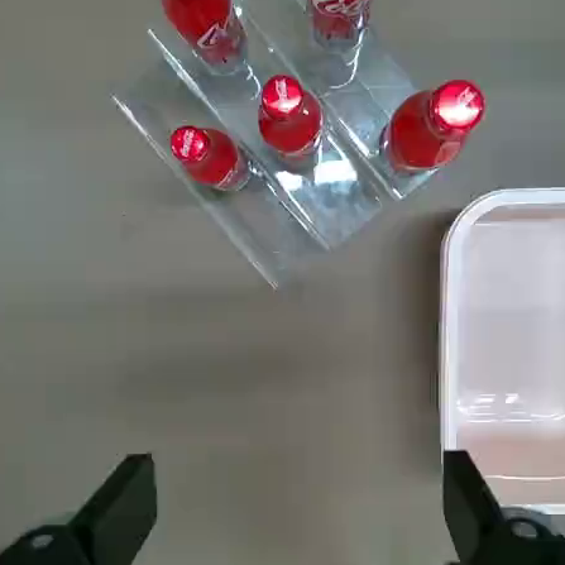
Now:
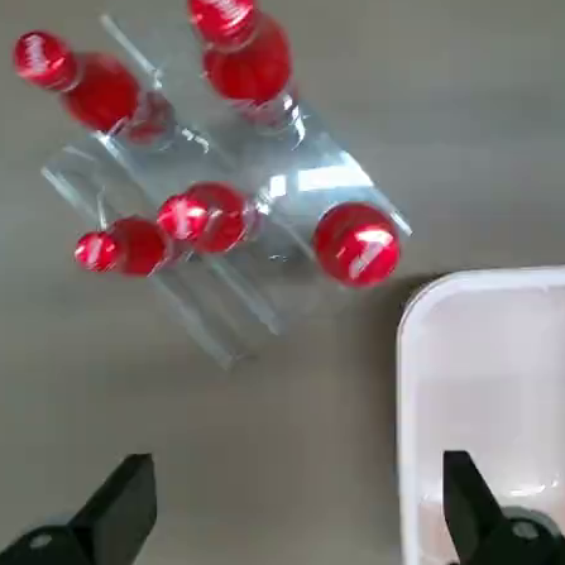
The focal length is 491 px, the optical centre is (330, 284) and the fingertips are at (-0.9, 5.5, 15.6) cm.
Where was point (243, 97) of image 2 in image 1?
out of view
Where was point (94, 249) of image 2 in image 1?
[187, 142]
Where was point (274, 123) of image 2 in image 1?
[348, 37]
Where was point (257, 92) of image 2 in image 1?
out of view
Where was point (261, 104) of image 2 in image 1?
[349, 3]
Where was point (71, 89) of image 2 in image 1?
out of view
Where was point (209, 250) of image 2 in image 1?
[280, 153]
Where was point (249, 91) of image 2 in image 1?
out of view
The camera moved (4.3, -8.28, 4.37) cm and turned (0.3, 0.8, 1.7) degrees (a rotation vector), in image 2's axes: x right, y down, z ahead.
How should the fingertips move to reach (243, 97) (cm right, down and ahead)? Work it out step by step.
Match in image 1: out of view, so can't triangulate
Estimated depth: about 27.7 cm
Right of the camera = (x - centre x) * depth / focal length = (243 - 330) * 27.7 / 491 = -4.9 cm
Down from the camera = (y - centre y) * depth / focal length = (97 - 284) * 27.7 / 491 = -10.5 cm
Offset = (right, down, depth) - fingertips = (-4.9, -10.5, 27.7) - (-0.9, 5.5, 15.6) = (-4.0, -16.0, 12.1) cm
Between the fingers? no
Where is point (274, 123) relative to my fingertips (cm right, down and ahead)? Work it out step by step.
Match in image 1: (348, 37)
Lens distortion: small
Without the rotation = (348, 37) rotated by (-0.3, -0.8, -1.7) degrees = (334, 40)
Disparity in y = 40 - 123 = -83 px
Pixels from centre = 40 - 284 = -244 px
Depth = (focal length * move down - pixels from centre * move ahead) / disparity = (491 * (-8.28) - (-244) * 4.37) / (-83) = (-4065.48 - (-1066.28)) / (-83) = -2999.2 / (-83) = 36.1 cm
Right of the camera = (x - centre x) * depth / focal length = (274 - 330) * 36.1 / 491 = -4.1 cm
Down from the camera = (y - centre y) * depth / focal length = (123 - 284) * 36.1 / 491 = -11.8 cm
Offset = (right, down, depth) - fingertips = (-4.1, -11.8, 36.1) - (-0.9, 5.5, 15.6) = (-3.2, -17.3, 20.5) cm
Between the fingers? no
